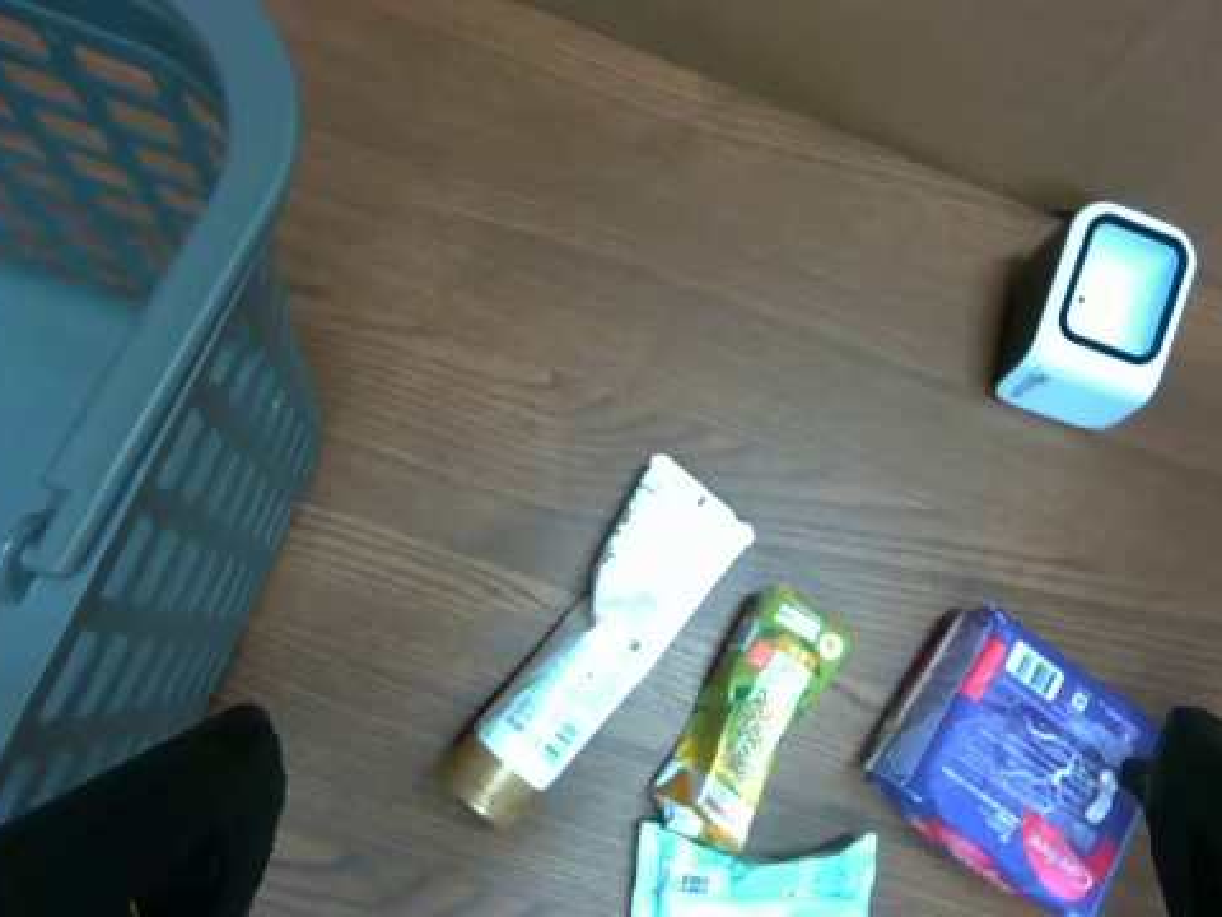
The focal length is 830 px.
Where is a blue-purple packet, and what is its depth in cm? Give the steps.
Pixel: (1006, 739)
Edge pixels: (954, 858), (1086, 673)
Apparent size = √((1086 − 954)² + (858 − 673)²) = 227 px
Physical size ≈ 12.6 cm
Distance from the camera = focal length × physical size ÷ apparent size = 830 × 12.6 ÷ 227 = 46.1 cm
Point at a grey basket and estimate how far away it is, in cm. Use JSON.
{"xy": [100, 408], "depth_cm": 19.4}
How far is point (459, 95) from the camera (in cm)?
54.6
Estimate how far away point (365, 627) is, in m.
0.451
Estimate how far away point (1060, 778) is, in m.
0.446
